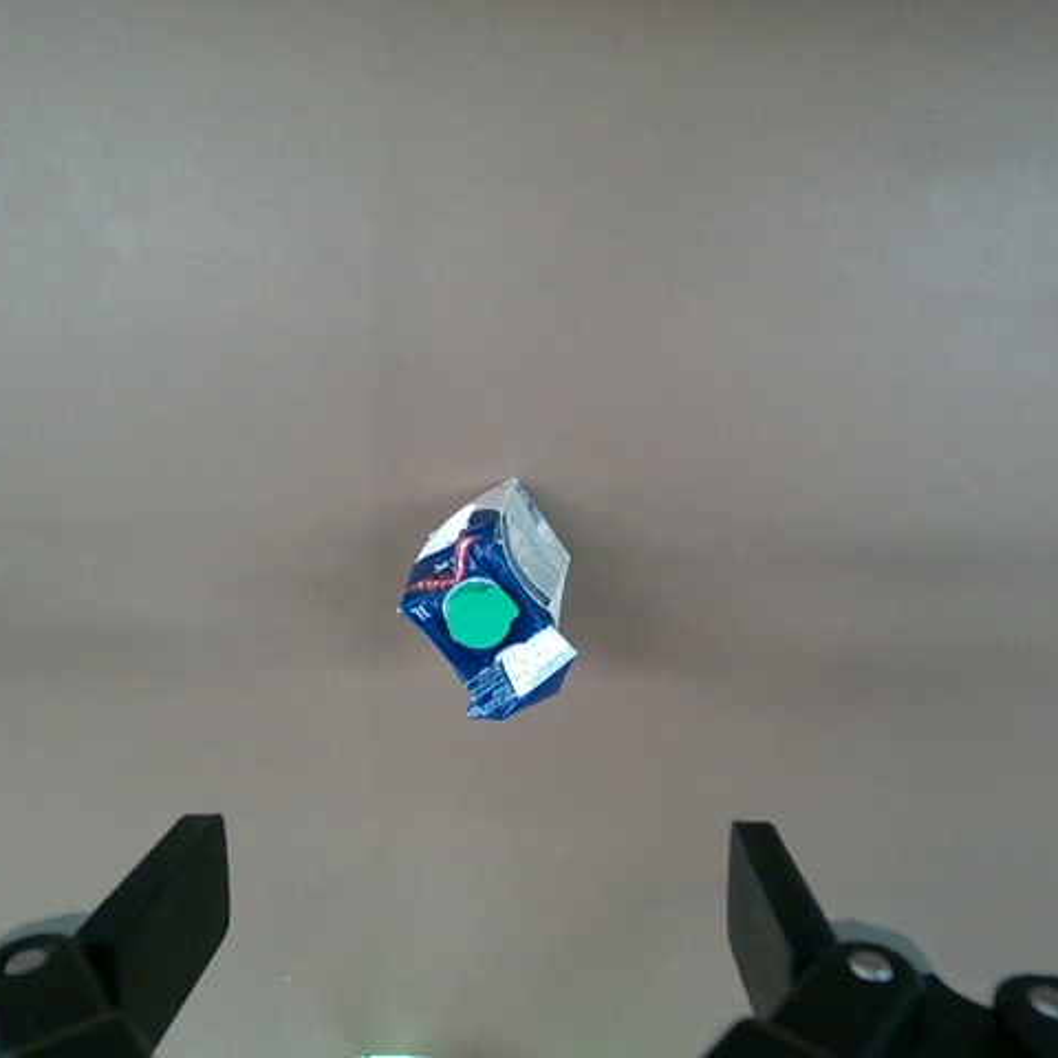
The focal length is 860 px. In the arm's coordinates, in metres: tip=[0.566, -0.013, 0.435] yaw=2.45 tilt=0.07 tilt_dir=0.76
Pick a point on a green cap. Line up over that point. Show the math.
Green cap: at (481, 611)
Where the gripper would land: (524, 517)
Error right in the picture ≈ -0.018 m
Error up in the picture ≈ -0.021 m
Picture right, in the arm's axes = (cos(yaw), sin(yaw)) = (cos(2.45), sin(2.45)) = (-0.770, 0.638)
Picture up, in the arm's axes = (-sin(yaw), cos(yaw)) = (-0.638, -0.770)
Move = error right × picture right + error up × picture up = -0.018 × (-0.770, 0.638) + (-0.021) × (-0.638, -0.770) = (0.027, 0.005) m
New position = tip + move = (0.566, -0.013) + (0.027, 0.005) = (0.593, -0.008) m
Distance to move = √(0.027² + 0.005²) = 0.027 m
Lined up before the move (within 0.02 m)? 0.027 ≥ 0.02, so no
